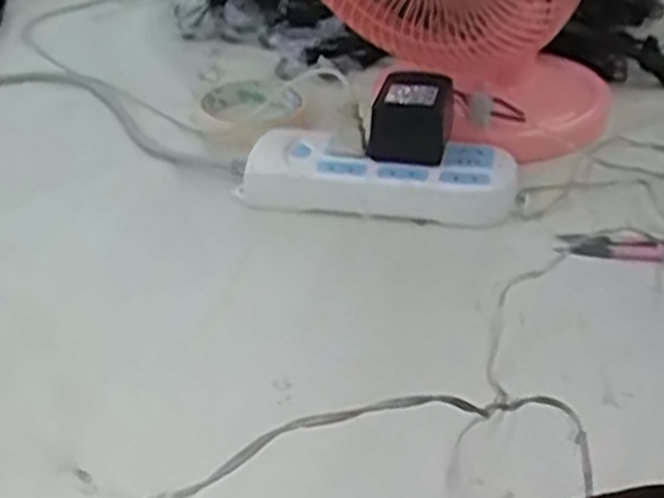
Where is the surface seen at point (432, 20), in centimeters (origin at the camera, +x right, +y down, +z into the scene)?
(7.9, -17.9, 67.5)

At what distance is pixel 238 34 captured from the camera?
854 mm

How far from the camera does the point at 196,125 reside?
0.700 metres

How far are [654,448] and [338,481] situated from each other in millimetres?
172

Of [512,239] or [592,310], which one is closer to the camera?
[592,310]

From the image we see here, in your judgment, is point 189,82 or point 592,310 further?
point 189,82

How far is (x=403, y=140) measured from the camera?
0.588 m

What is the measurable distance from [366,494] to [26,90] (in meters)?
0.530

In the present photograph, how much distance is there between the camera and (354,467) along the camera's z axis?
15.10 inches

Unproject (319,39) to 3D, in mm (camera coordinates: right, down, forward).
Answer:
(-12, -206, 859)

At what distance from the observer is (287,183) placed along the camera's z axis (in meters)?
0.594

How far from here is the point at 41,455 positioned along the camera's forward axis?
409 mm

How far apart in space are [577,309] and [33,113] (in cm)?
48.2

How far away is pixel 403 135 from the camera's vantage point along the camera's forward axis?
1.924 ft

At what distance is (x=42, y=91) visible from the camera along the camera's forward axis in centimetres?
76.3

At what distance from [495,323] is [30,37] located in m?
0.633

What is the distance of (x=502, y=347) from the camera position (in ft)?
1.493

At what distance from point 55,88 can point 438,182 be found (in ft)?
1.240

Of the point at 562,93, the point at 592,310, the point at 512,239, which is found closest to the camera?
the point at 592,310

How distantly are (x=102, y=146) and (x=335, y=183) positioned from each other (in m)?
0.218

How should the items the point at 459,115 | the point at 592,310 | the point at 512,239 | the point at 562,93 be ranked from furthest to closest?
the point at 562,93 > the point at 459,115 > the point at 512,239 > the point at 592,310

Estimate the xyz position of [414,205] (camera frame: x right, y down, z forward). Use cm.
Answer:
(5.5, -2.9, 57.7)

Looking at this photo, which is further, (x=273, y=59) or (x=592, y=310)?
(x=273, y=59)
